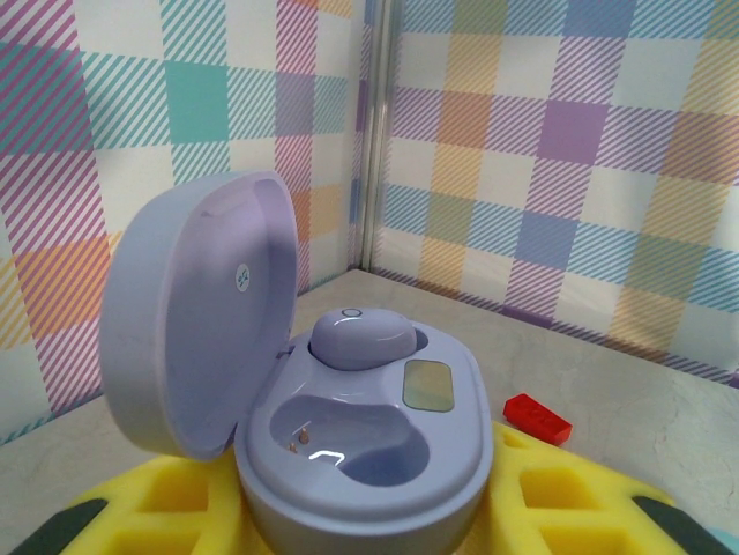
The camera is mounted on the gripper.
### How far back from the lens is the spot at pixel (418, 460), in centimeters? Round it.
About 7 cm from the camera.

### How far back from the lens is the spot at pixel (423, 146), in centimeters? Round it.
About 83 cm from the camera.

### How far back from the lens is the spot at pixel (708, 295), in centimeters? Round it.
About 66 cm from the camera.

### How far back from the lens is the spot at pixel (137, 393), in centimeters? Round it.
About 5 cm from the camera.

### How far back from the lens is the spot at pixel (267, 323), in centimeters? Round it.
About 10 cm from the camera.

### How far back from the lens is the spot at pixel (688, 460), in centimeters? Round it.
About 47 cm from the camera.

